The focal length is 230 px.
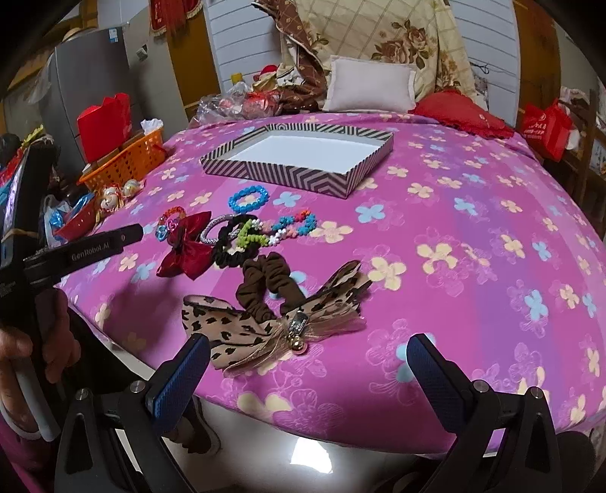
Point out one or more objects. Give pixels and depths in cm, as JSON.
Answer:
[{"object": "striped box", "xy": [295, 174], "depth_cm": 31.0}, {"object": "leopard-print bow", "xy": [235, 325], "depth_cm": 15.2}]

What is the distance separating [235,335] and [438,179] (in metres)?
0.37

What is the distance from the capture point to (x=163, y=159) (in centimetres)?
62.0

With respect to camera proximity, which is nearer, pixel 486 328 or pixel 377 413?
pixel 377 413

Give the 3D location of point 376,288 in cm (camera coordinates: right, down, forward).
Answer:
(6.2, 1.7, 19.8)

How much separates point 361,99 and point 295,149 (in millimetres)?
648

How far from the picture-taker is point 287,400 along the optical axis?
0.476 ft

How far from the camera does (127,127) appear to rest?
478 mm

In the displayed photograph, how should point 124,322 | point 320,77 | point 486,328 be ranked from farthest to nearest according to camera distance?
point 320,77 > point 124,322 > point 486,328

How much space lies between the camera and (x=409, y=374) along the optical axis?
143 millimetres

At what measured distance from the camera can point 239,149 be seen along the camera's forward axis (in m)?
0.49

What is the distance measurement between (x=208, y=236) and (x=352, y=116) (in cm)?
60.7

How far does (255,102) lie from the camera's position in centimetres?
86.8

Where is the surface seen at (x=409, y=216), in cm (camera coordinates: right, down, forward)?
(12.7, -6.4, 25.9)

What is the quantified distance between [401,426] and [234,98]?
130.7cm

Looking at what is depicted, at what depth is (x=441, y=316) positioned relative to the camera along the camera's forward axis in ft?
0.55

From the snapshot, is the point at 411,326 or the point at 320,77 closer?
the point at 411,326

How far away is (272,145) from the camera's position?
48.5 centimetres
